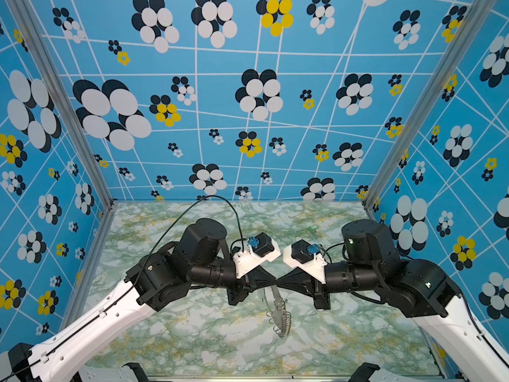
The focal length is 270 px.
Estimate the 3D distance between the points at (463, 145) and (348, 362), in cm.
71.4
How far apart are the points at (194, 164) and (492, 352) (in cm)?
98.3
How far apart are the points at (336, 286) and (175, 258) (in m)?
0.30
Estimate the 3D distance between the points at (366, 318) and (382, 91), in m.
0.74
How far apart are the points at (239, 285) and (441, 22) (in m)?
0.91
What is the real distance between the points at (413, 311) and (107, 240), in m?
1.02
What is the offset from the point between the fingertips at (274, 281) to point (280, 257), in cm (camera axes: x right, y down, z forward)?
-0.7, -6.0, -8.5
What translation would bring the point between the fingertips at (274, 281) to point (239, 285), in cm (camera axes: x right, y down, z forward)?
-7.9, -0.7, -7.3
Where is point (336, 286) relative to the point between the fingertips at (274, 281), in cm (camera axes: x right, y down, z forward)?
9.8, -0.4, -7.2
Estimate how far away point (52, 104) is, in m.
0.87
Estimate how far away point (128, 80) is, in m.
0.87
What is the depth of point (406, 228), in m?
1.02
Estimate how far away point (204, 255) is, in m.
0.45
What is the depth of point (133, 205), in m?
1.22
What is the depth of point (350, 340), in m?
0.85
